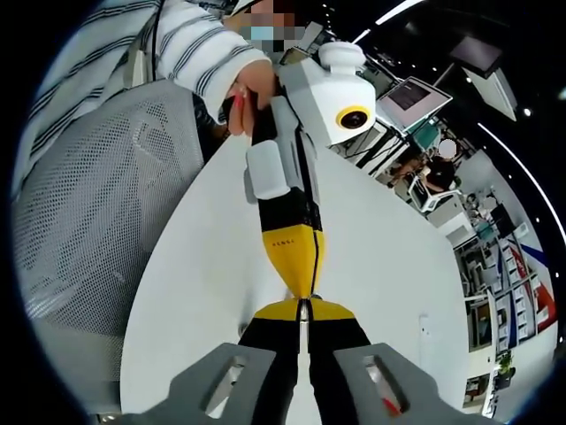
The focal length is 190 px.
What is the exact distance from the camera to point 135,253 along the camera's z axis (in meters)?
0.19

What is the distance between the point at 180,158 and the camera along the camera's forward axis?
0.800 feet

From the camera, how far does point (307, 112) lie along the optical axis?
119 millimetres

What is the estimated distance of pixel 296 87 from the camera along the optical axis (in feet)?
0.33

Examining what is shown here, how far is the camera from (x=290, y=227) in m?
0.10

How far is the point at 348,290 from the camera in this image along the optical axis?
0.30 m

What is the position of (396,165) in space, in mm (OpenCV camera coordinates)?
(1295, -658, 2080)

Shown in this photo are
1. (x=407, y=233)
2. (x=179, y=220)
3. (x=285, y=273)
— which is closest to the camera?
(x=285, y=273)

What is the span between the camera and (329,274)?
11.65 inches

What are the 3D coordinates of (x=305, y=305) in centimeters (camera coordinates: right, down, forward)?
(0.6, 5.2, 10.2)

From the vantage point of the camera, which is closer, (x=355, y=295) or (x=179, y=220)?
(x=179, y=220)

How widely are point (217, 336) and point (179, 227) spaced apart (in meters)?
0.15

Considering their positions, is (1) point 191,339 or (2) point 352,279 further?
(2) point 352,279

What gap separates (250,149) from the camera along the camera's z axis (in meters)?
0.10

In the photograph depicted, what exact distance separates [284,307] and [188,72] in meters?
0.21

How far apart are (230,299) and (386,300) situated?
301 mm

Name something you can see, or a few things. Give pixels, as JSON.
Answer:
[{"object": "mesh chair", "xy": [89, 221]}]

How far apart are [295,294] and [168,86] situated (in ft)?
0.93
